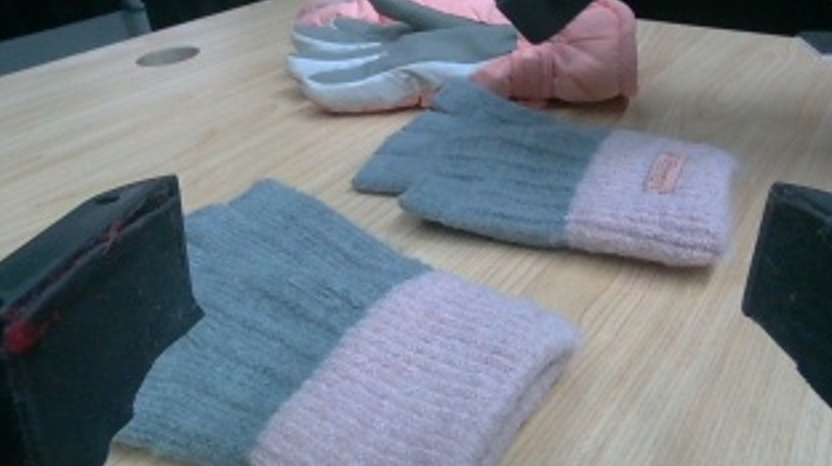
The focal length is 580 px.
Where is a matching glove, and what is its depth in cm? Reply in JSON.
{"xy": [529, 179], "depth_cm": 24.1}
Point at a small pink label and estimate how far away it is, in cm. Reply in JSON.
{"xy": [665, 169], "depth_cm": 23.0}
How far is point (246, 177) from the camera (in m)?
0.283
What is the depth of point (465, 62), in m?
0.318
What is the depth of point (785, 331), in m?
0.082
